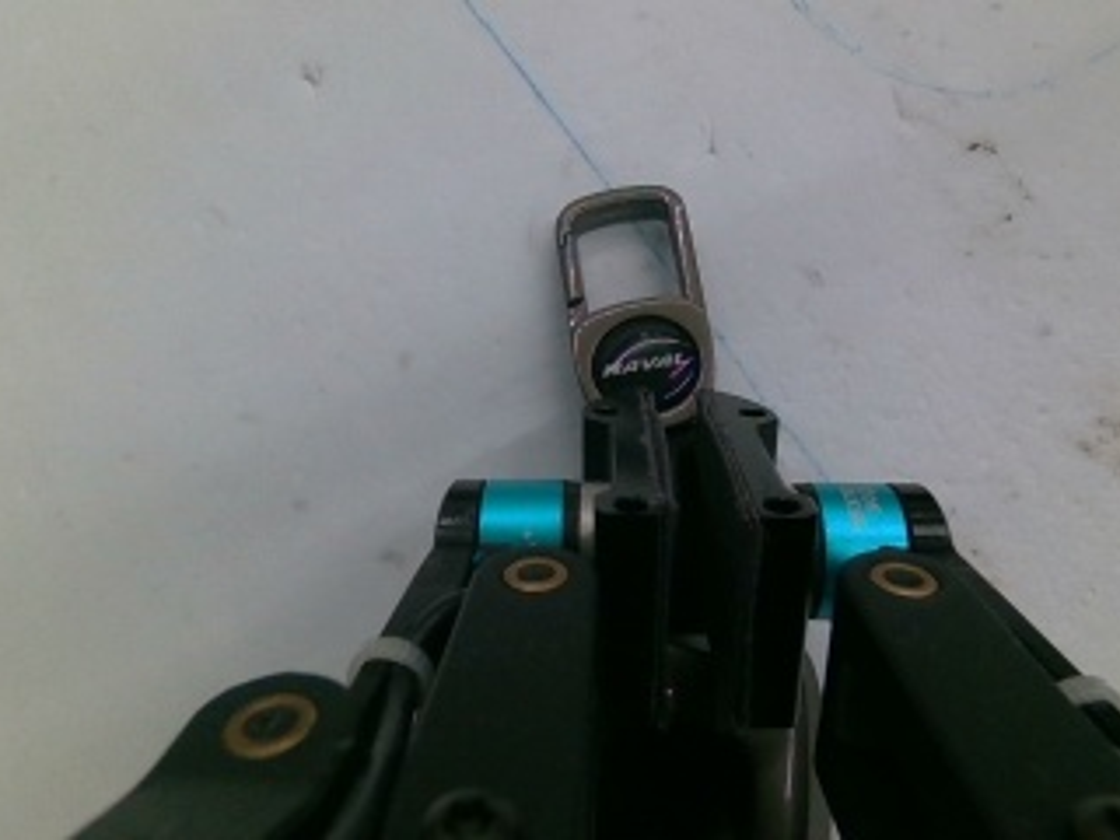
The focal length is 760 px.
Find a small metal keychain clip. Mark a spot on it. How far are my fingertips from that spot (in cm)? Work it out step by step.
Where the fingertips would meet: pixel (663, 470), depth ≈ 11.4 cm
Small metal keychain clip: pixel (642, 341), depth ≈ 9.6 cm
Forward = object depth - fingertip depth = 9.6 - 11.4 = -1.8 cm
Right of the fingertips ≈ -0.4 cm
Down from the fingertips ≈ -1.7 cm
Total distance = sqrt(forward^2 + right^2 + down^2) = sqrt((-1.8)^2 + (-0.4)^2 + (-1.7)^2) = 2.5 cm
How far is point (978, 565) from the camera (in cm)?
11.1
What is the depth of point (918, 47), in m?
0.140
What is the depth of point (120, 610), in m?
0.109
